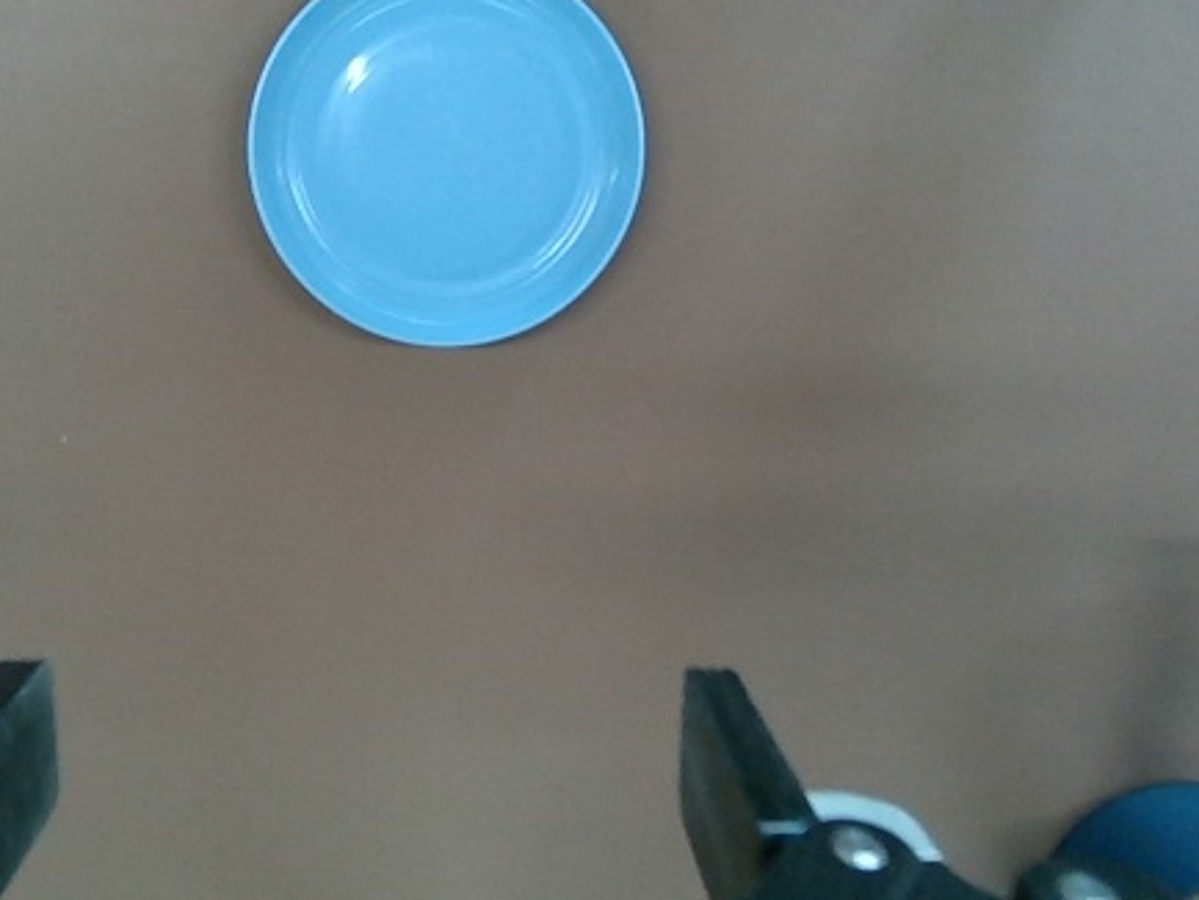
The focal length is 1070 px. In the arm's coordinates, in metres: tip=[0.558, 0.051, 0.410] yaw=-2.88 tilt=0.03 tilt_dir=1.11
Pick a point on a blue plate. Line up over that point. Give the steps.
Blue plate: at (446, 142)
Going straight down, the gripper lands at: (434, 315)
Gap right in the picture ≈ 0.007 m
Gap up in the picture ≈ 0.090 m
Picture right, in the arm's axes = (cos(yaw), sin(yaw)) = (cos(-2.88), sin(-2.88)) = (-0.966, -0.259)
Picture up, in the arm's axes = (-sin(yaw), cos(yaw)) = (0.259, -0.966)
Move = gap right × picture right + gap up × picture up = 0.007 × (-0.966, -0.259) + 0.090 × (0.259, -0.966) = (0.017, -0.089) m
Target = tip + move = (0.558, 0.051) + (0.017, -0.089) = (0.575, -0.038) m
Length of the move = √(0.017² + (-0.089)²) = 0.091 m
Lined up already (within 0.02 m)? 0.091 ≥ 0.02, so no
